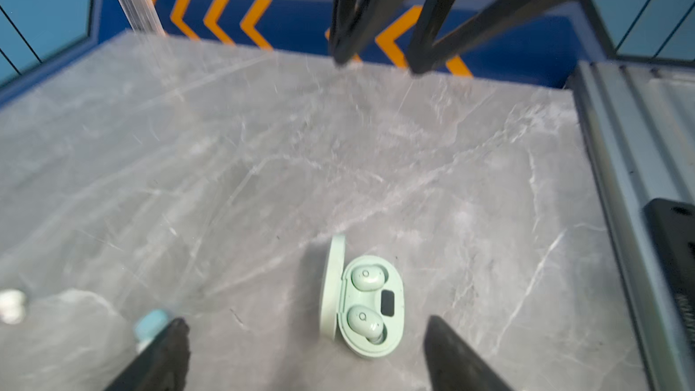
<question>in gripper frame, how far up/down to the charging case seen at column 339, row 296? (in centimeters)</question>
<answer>It's 6 centimeters down in the gripper's frame.</answer>
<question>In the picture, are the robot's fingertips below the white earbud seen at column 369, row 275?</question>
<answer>Yes.</answer>
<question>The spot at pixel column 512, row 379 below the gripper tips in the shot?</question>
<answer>Yes.</answer>
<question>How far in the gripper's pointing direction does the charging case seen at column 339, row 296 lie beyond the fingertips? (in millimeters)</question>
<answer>Roughly 66 millimeters.</answer>
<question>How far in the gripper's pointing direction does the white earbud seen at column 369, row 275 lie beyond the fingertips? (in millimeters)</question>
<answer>Roughly 83 millimeters.</answer>
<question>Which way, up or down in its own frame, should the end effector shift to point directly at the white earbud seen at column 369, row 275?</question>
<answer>Move the gripper down.</answer>
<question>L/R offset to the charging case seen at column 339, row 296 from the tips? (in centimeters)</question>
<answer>About 2 centimeters to the right.</answer>
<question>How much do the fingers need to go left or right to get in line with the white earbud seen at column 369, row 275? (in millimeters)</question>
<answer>Close to 43 millimeters to the right.</answer>
